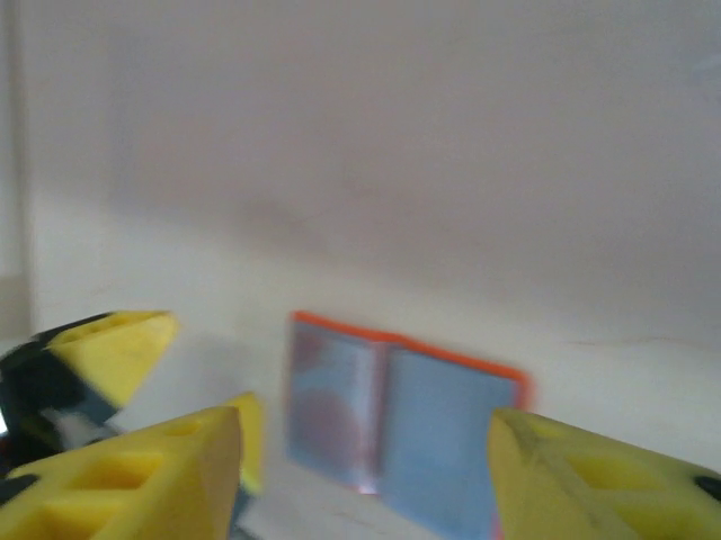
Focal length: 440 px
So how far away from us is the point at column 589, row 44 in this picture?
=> 17.6 cm, roughly.
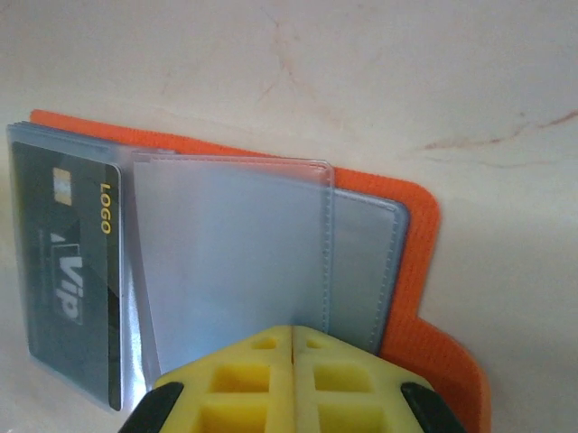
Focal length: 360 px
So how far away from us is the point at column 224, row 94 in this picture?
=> 9.3 cm, roughly.
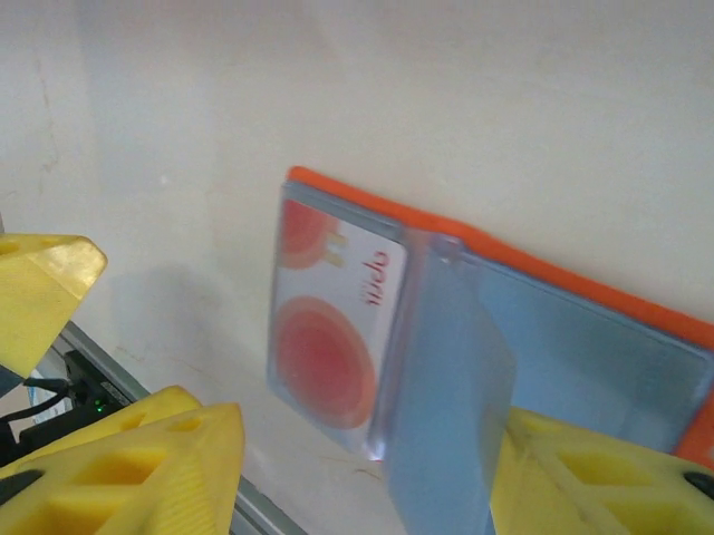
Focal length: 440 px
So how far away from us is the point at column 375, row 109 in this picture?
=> 13.9 cm, roughly.
